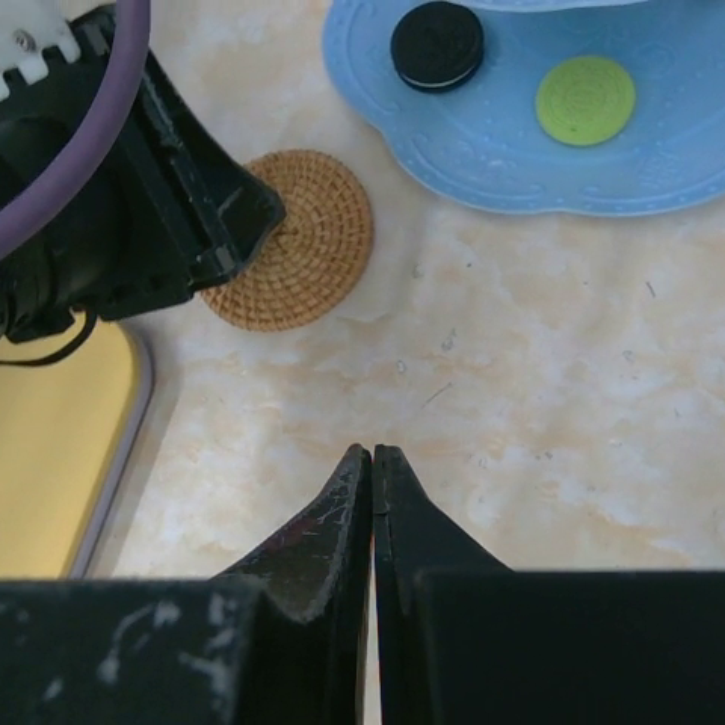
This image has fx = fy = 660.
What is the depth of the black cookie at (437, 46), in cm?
33.4
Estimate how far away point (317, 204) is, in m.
0.33
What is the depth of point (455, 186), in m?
0.30
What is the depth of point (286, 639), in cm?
4.2
